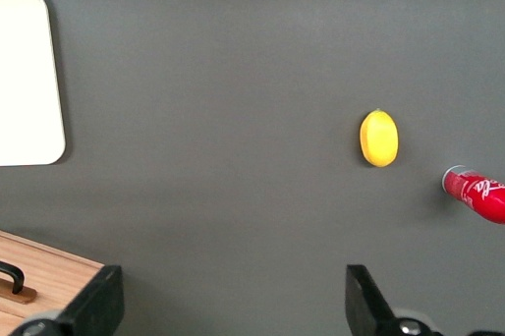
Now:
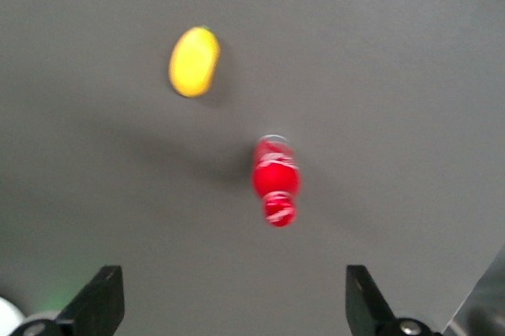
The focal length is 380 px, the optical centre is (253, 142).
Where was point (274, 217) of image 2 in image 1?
out of view
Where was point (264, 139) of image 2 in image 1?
[447, 172]
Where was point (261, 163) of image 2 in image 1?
[481, 194]
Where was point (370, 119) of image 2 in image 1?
out of view
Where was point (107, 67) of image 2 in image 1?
[308, 168]
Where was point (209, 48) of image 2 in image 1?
[391, 124]
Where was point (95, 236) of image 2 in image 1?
[338, 303]
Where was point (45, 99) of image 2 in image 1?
[269, 212]
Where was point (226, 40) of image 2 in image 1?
[392, 111]
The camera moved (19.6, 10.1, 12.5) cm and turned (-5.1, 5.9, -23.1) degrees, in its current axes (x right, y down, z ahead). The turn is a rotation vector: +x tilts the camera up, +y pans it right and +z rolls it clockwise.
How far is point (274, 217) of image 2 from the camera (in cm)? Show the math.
Match in image 1: out of view, so can't triangulate
Depth ≈ 32.7 cm
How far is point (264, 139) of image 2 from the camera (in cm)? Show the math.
Match in image 1: (447, 172)
Lens distortion: small
With the camera's turn undone = (447, 172) rotated by (5.1, -5.9, 23.1) degrees = (380, 201)
Shift in x = 380 - 264 = 116 px
Pixels from centre = 380 - 253 = 127 px
Depth = (focal length × move right - pixels from centre × move ahead) / shift = (380 × 19.6 - 127 × 12.5) / 116 = (7448 - 1587.5) / 116 = 5860.5 / 116 = 50.5 cm
